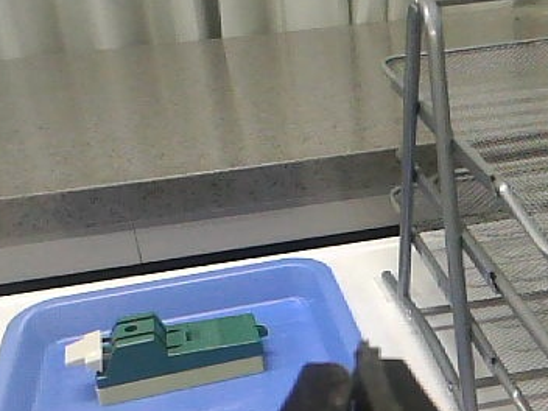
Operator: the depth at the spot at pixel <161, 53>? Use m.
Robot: Approx. 1.218 meters.
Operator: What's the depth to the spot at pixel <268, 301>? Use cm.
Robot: Approx. 66.1 centimeters.
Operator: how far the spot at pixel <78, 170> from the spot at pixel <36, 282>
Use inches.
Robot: Approx. 4.4 inches.
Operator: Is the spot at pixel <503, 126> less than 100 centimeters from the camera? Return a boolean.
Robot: True
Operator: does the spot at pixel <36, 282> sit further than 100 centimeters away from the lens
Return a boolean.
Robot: False
